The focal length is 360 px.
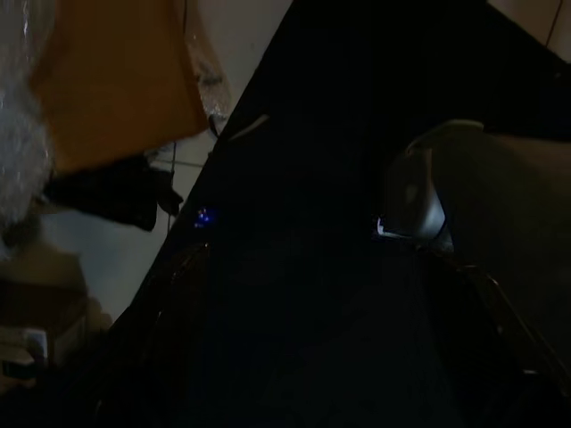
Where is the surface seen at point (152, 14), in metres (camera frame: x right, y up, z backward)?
(-0.162, 0.241, -0.448)

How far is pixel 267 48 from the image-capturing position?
0.580m

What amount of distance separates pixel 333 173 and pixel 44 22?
452 millimetres

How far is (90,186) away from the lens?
1.149ft

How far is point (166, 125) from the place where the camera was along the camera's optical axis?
464 millimetres

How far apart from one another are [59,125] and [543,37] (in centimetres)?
71.2

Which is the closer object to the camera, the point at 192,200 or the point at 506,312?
the point at 506,312

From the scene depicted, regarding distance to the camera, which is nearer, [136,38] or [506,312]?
[506,312]

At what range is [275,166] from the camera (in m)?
0.626

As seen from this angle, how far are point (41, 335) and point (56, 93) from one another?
52.0 cm

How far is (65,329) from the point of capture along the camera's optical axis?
70.0 centimetres

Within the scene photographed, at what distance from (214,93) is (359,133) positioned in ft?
0.810

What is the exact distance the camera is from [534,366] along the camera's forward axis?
0.062 m

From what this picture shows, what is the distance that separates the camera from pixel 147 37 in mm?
439

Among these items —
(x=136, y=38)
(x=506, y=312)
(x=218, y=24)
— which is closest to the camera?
(x=506, y=312)

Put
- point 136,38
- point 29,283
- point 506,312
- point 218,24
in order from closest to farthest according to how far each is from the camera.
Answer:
point 506,312
point 136,38
point 218,24
point 29,283

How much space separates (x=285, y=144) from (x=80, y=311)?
538 mm

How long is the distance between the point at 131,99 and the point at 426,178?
13.10 inches

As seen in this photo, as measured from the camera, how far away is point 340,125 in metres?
0.610

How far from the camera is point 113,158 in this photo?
15.13 inches

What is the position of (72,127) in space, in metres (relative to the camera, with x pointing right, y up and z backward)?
(-0.197, 0.079, -0.340)

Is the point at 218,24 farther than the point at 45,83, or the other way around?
the point at 218,24

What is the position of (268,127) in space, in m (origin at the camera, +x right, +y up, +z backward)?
(-0.027, 0.139, -0.610)
